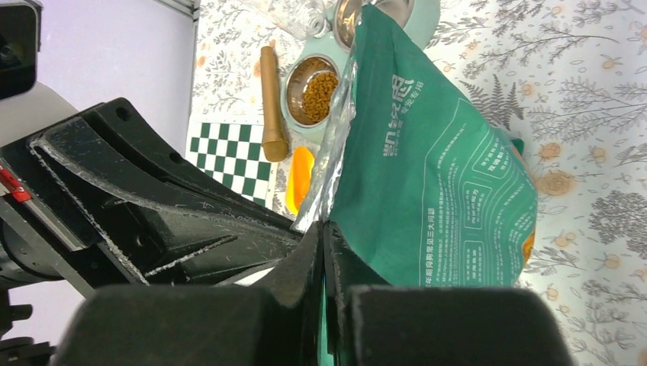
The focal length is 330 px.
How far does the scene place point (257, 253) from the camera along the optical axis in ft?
0.540

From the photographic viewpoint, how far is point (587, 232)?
1.195 feet

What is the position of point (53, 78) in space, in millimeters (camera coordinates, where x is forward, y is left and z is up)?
(682, 572, 226)

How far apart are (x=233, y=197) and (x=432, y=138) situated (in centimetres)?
11.8

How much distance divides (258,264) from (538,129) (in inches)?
15.20

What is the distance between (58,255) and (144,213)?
1.48 inches

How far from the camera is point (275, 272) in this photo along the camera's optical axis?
8.8 centimetres

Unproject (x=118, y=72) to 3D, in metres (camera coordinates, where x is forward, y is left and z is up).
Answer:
(0.781, 0.497, 0.274)

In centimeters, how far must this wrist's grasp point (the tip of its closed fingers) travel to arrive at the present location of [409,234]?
6.1

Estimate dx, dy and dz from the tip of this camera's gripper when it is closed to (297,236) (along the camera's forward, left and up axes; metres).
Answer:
(0.011, 0.013, -0.006)

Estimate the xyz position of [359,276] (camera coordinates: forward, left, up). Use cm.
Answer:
(8.4, -0.8, -2.3)

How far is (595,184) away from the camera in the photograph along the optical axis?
363mm

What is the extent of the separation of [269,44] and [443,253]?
2.021ft

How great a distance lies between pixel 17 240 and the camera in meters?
0.159

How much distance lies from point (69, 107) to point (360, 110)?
140 mm

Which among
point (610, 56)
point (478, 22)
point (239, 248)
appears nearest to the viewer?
point (239, 248)

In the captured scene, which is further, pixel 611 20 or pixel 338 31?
pixel 338 31

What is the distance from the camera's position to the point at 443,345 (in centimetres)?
3.0

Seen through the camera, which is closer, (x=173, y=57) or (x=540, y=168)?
(x=540, y=168)

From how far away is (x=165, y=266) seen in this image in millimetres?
163

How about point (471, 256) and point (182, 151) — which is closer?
point (471, 256)

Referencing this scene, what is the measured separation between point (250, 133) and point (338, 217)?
58.2 cm

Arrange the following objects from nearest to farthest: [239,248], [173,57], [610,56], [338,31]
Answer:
[239,248] < [610,56] < [338,31] < [173,57]

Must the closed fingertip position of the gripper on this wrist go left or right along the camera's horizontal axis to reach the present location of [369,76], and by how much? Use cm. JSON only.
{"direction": "right", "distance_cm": 2.1}

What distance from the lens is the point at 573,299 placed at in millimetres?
369

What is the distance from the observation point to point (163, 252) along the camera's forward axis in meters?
0.170

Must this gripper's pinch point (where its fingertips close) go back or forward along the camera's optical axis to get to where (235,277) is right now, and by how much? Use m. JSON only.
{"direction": "forward", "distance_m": 0.022}
